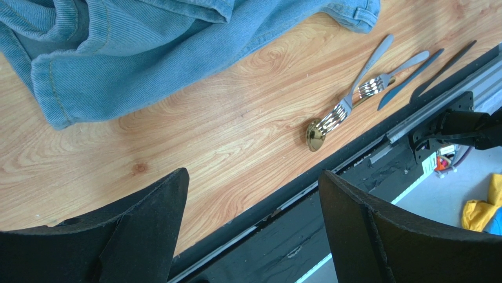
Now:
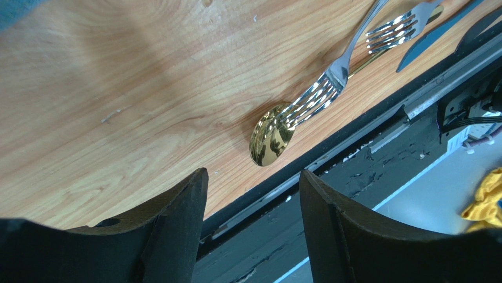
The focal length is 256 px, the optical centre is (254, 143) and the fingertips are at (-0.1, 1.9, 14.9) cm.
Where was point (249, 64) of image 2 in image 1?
[304, 96]
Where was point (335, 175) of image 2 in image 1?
[350, 176]
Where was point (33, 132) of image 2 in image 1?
[214, 115]
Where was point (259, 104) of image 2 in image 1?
[307, 118]
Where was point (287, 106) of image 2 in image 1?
[322, 119]
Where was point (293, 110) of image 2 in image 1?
[326, 121]
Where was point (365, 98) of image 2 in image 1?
[362, 124]
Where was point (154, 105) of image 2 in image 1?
[262, 111]
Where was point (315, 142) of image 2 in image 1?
[336, 148]
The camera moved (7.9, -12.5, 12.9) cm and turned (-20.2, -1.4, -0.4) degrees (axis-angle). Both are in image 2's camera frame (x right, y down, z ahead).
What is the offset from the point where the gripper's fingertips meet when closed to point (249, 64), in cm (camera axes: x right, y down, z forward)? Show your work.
Same point in image 1: (304, 96)
Lens distortion: small
Without the rotation = (304, 96) rotated by (20.2, 1.4, 0.4) degrees = (319, -9)
Disparity in y = -9 - 64 = -73 px
Pixels from centre = -9 - 143 = -152 px
Depth = (focal length · move down - pixels from centre · move ahead) / disparity = (256 · (-12.5) - (-152) · 12.9) / (-73) = (-3200 - (-1960.8)) / (-73) = -1239.2 / (-73) = 17.0 cm
Right of the camera = (x - centre x) · depth / focal length = (249 - 254) · 17.0 / 256 = -0.3 cm
Down from the camera = (y - centre y) · depth / focal length = (64 - 143) · 17.0 / 256 = -5.2 cm
From the fingertips = (right, down, depth) - fingertips = (-0.3, -5.2, 17.0) - (-0.1, 1.9, 14.9) = (-0.2, -7.1, 2.1) cm
Is that point where the fingertips would close? no
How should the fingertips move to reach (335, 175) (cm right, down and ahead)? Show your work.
Same point in image 1: (350, 176)
Lens distortion: small
Without the rotation = (350, 176) rotated by (20.2, 1.4, 0.4) degrees = (359, 85)
Disparity in y = 85 - 175 = -90 px
Pixels from centre = 85 - 143 = -58 px
Depth = (focal length · move down - pixels from centre · move ahead) / disparity = (256 · (-12.5) - (-58) · 12.9) / (-90) = (-3200 - (-748.2)) / (-90) = -2451.8 / (-90) = 27.2 cm
Right of the camera = (x - centre x) · depth / focal length = (335 - 254) · 27.2 / 256 = 8.6 cm
Down from the camera = (y - centre y) · depth / focal length = (175 - 143) · 27.2 / 256 = 3.4 cm
From the fingertips = (right, down, depth) - fingertips = (8.6, 3.4, 27.2) - (-0.1, 1.9, 14.9) = (8.7, 1.5, 12.3) cm
Is that point where the fingertips would close? no
